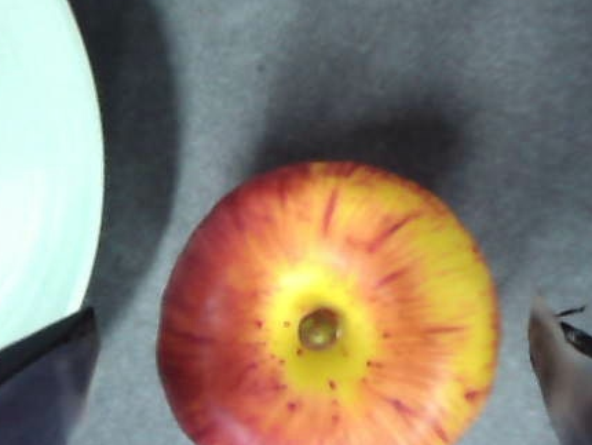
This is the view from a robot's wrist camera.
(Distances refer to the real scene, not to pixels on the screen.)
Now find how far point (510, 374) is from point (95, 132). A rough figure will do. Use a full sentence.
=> Between point (95, 132) and point (510, 374), the distance is 13 cm.
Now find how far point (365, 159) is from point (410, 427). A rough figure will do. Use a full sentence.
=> Between point (410, 427) and point (365, 159), the distance is 8 cm.
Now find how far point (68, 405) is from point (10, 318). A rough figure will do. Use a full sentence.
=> Between point (10, 318) and point (68, 405), the distance is 7 cm.
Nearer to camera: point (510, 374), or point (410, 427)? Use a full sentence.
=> When point (510, 374) and point (410, 427) are compared by distance to the camera, the closer is point (410, 427).
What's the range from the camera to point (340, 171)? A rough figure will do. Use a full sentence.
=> The camera is separated from point (340, 171) by 12 cm.
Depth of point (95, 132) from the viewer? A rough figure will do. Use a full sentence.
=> Point (95, 132) sits 16 cm from the camera.
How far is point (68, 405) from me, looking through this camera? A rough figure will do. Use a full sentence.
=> Point (68, 405) appears at a camera distance of 12 cm.
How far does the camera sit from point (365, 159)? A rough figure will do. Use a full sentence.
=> Seen from the camera, point (365, 159) lies at a depth of 17 cm.
